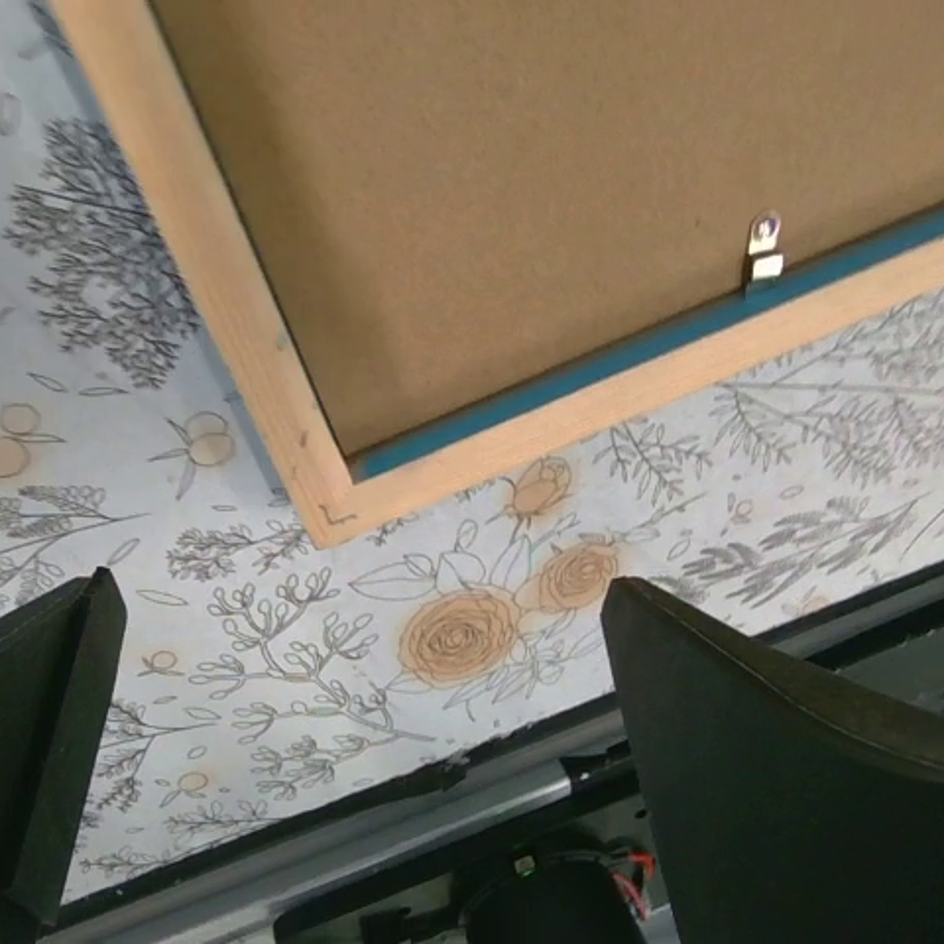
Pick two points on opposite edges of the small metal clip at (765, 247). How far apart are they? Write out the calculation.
Actual size ≈ 1.6 cm
Opposite edges: (763, 281), (768, 210)
Size in pixels = √((768 - 763)² + (281 - 210)²) = 71 px
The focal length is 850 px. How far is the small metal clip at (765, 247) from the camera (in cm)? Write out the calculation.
Distance from the camera = focal length · actual size / size in pixels = 850 · 1.6 / 71 = 19.2 cm
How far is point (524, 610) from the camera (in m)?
0.264
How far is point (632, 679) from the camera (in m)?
0.134
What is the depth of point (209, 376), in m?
0.196
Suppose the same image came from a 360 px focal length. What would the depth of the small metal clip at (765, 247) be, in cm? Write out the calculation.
Distance from the camera = focal length · actual size / size in pixels = 360 · 1.6 / 71 = 8.1 cm
